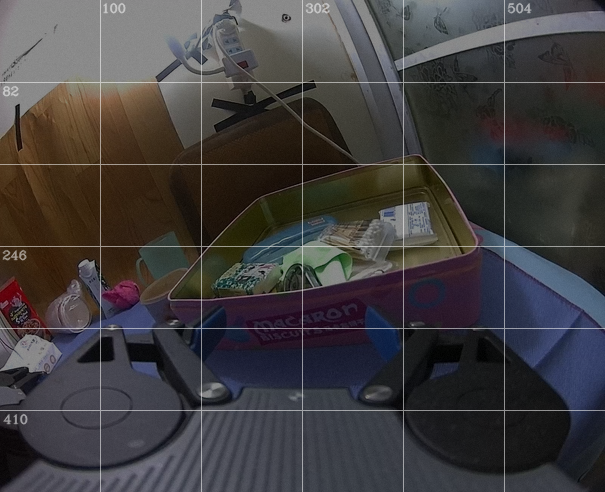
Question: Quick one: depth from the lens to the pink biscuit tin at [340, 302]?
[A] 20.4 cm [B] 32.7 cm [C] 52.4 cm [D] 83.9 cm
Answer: A

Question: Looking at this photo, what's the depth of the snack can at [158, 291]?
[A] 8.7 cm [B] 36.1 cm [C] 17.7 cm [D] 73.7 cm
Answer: B

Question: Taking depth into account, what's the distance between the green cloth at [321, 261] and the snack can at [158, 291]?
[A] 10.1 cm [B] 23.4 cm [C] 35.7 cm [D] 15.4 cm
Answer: B

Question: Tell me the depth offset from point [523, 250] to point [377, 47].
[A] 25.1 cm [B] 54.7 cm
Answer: A

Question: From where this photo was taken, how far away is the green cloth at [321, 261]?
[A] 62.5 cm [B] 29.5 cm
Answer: B

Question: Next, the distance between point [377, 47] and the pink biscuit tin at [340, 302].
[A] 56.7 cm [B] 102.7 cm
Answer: A

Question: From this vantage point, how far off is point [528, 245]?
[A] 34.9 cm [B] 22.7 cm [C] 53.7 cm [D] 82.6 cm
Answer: A

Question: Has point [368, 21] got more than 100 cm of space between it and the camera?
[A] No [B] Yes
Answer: A

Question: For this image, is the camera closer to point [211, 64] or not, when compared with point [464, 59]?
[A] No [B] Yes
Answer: A

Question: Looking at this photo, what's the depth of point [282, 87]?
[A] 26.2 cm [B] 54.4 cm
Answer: B

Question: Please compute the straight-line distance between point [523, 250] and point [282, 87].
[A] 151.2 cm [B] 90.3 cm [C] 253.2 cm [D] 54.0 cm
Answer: D

